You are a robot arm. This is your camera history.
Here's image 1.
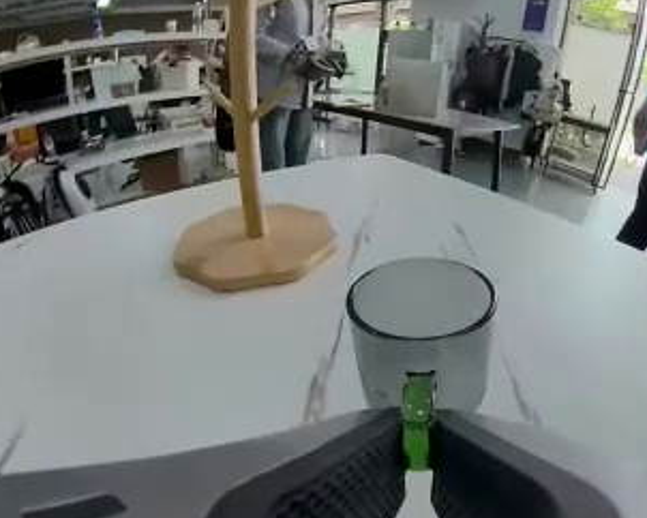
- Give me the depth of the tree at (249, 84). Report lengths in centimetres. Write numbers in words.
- Twenty-six centimetres
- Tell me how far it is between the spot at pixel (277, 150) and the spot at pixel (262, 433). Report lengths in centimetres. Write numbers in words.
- One hundred seventy-two centimetres
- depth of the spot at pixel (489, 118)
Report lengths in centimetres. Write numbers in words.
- One hundred forty-six centimetres
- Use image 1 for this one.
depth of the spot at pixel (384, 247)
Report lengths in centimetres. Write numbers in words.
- Thirty-three centimetres
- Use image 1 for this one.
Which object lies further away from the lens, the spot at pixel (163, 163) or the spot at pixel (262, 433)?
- The spot at pixel (163, 163)
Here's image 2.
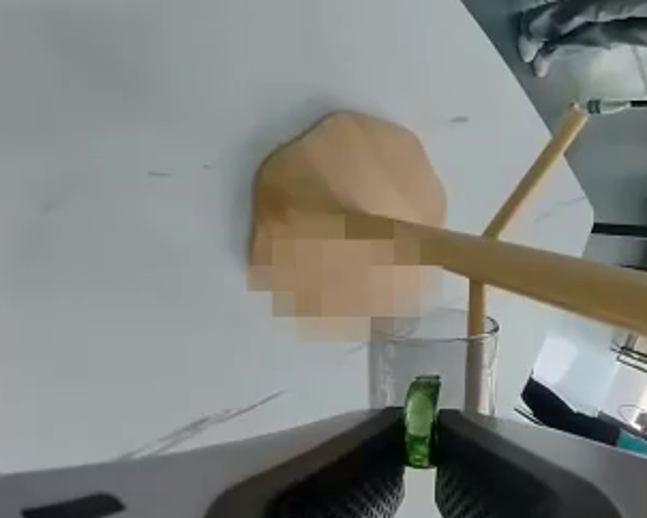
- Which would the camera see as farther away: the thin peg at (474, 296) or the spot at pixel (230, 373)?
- The spot at pixel (230, 373)
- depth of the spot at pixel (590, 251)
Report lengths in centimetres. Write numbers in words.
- One hundred eighty-two centimetres
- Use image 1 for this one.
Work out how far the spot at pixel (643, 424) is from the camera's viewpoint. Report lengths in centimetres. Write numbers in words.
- Twelve centimetres
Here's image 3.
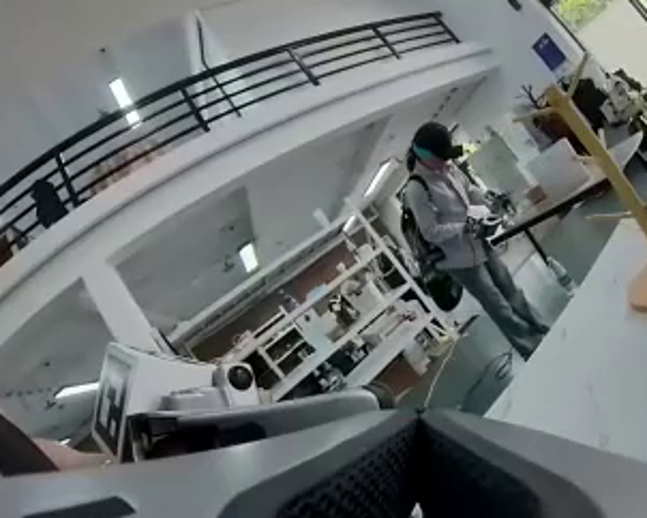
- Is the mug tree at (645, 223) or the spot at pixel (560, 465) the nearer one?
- The spot at pixel (560, 465)
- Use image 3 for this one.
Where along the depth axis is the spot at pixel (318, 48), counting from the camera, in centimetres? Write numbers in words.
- Three hundred sixty-two centimetres
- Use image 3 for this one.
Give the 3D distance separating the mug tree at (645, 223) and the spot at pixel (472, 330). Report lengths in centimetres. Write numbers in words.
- Two hundred eighty-seven centimetres
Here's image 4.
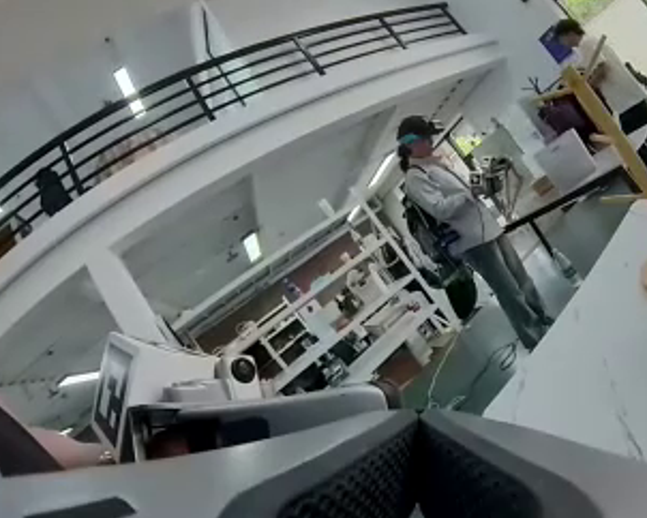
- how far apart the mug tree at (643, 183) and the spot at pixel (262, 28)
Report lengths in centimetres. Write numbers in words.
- Four hundred twenty-five centimetres
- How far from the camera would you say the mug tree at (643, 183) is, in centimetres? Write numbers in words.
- Twenty-nine centimetres
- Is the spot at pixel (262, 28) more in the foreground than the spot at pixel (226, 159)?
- Nope
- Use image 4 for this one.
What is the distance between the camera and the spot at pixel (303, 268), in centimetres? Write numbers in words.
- Three hundred twenty-five centimetres
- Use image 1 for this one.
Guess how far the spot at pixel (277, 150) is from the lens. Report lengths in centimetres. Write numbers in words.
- One hundred seventy-four centimetres
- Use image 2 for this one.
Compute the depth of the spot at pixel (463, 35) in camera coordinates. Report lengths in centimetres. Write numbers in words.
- Twenty-four centimetres
